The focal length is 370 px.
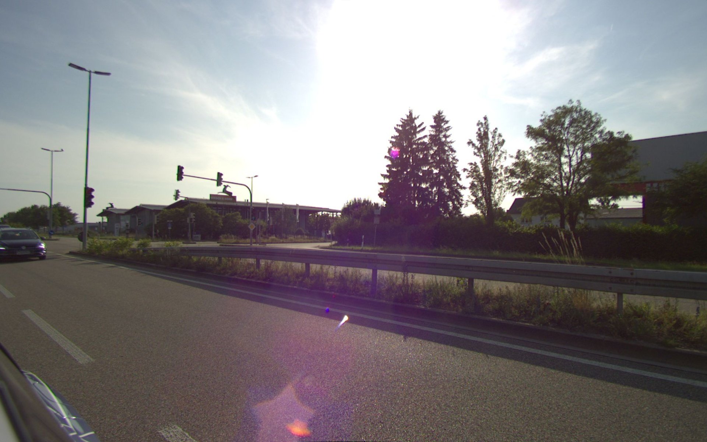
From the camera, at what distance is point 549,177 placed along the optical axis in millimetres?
27430

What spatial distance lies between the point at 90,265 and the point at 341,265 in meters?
12.5

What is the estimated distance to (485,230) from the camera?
2970 centimetres

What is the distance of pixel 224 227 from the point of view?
67.3m

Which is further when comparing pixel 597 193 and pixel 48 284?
pixel 597 193

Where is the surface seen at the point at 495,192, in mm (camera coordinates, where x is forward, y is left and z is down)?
(30024, -12092, -2148)

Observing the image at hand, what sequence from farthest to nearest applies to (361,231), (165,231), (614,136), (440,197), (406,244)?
(165,231) → (440,197) → (361,231) → (406,244) → (614,136)

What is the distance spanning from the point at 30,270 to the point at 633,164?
113ft

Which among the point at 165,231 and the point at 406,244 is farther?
the point at 165,231

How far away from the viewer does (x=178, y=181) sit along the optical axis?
29.0m

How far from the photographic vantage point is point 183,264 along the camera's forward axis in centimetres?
1208

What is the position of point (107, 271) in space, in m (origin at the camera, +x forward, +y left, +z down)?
(12.75, 8.35, 1.74)

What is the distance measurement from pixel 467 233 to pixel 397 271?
25272 millimetres

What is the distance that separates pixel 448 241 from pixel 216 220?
149 feet

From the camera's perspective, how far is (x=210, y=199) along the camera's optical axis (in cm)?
7453

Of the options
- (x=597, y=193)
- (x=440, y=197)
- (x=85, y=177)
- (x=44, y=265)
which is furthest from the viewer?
(x=440, y=197)

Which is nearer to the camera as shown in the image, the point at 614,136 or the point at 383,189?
the point at 614,136

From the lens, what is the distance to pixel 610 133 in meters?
25.8

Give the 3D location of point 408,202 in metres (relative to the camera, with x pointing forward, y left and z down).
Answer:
(43.32, -7.11, -1.98)

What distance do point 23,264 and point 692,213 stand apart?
1426 inches

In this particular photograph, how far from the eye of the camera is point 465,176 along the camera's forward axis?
103ft

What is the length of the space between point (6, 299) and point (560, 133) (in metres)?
30.0

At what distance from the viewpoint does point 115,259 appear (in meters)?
15.6
